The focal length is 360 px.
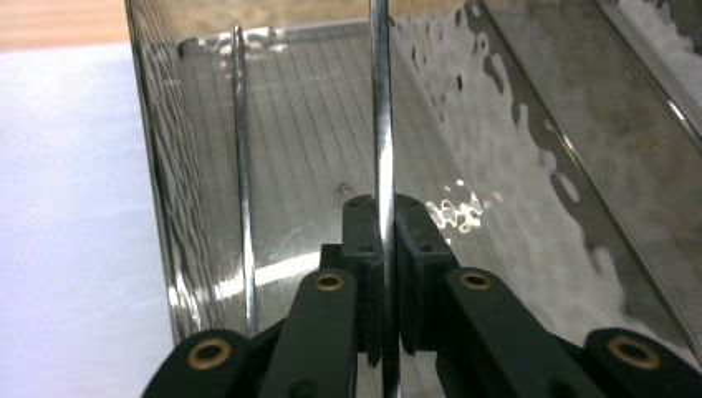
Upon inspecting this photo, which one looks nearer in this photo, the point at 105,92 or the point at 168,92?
the point at 168,92

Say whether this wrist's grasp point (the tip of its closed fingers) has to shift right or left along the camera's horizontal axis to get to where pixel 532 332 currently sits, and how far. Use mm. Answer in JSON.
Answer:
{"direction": "right", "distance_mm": 19}

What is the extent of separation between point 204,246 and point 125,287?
45 millimetres

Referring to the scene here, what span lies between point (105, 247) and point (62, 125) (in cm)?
8.0

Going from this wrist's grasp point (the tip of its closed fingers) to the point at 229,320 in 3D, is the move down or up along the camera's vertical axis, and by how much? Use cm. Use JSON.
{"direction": "down", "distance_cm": 4.9}

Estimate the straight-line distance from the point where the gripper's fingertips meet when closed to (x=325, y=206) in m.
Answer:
0.089

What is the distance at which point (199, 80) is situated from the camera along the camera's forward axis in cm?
21.9

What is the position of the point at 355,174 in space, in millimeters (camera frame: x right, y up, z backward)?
(2, 14, -209)

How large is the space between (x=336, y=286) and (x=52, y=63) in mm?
247

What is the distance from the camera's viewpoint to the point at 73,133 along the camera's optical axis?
0.197 metres

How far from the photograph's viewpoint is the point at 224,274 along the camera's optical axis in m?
0.176

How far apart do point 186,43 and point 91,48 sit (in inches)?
2.20

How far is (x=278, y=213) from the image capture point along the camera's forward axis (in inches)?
7.64

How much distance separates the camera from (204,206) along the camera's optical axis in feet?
0.613

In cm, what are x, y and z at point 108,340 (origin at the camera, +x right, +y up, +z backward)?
(-10.9, -6.3, -15.9)

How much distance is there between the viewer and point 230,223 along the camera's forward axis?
0.611 ft

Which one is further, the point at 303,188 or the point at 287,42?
the point at 287,42

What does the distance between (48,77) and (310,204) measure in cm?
17.2

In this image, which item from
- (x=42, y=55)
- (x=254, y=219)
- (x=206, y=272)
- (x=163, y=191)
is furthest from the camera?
(x=42, y=55)

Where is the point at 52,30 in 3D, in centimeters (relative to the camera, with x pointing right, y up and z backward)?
(-18.8, 10.6, -22.4)

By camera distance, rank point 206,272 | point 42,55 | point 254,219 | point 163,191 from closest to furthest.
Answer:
point 163,191 → point 206,272 → point 254,219 → point 42,55

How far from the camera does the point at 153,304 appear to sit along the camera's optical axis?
0.168 meters

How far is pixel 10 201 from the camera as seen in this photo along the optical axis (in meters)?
0.178

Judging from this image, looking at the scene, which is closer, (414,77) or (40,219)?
(40,219)

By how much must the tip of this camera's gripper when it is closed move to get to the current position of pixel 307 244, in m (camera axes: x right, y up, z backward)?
(-0.033, -0.016, -0.076)

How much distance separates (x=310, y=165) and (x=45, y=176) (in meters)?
0.138

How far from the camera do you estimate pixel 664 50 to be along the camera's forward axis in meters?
0.285
